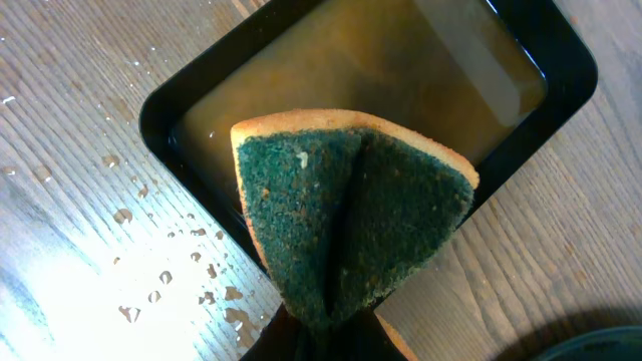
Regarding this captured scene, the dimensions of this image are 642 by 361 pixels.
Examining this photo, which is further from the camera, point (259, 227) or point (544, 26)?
point (544, 26)

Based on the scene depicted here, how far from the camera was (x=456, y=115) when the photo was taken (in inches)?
9.97

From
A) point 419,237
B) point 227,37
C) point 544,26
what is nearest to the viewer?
point 419,237

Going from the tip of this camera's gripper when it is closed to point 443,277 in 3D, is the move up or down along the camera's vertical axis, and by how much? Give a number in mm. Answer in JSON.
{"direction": "down", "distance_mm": 43}

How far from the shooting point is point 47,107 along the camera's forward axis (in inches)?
8.38

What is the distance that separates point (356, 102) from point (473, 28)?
11.4 cm

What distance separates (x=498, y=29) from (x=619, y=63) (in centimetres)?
12.2

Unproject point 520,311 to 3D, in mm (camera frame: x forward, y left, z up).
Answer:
(269, -164, -108)

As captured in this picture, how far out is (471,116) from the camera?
0.255 m

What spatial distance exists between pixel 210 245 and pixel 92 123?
113 millimetres

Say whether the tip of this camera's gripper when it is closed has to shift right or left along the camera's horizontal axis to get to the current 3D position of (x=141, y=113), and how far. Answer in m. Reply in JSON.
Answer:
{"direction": "left", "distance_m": 0.100}

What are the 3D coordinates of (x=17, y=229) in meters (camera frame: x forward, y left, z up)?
(0.210, 0.200, -0.031)

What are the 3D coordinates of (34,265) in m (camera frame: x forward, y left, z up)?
(0.212, 0.190, -0.055)

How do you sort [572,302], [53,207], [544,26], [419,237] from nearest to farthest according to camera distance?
[419,237] < [53,207] < [544,26] < [572,302]

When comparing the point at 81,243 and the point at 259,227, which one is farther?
the point at 81,243

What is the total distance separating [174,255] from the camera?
225mm

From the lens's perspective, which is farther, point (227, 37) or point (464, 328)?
point (464, 328)

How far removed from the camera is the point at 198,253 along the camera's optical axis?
0.228m

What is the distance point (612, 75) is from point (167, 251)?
1.281 ft

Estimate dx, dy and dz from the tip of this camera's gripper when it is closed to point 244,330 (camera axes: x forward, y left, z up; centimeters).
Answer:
(13.8, 5.6, -7.4)

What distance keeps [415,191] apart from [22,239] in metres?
0.264

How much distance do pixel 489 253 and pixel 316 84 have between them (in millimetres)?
192

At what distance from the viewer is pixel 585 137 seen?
0.909 feet

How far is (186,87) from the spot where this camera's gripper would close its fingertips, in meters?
0.162

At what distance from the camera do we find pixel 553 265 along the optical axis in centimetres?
27.3

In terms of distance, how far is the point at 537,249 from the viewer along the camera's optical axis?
271 millimetres

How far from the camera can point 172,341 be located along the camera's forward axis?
0.741ft
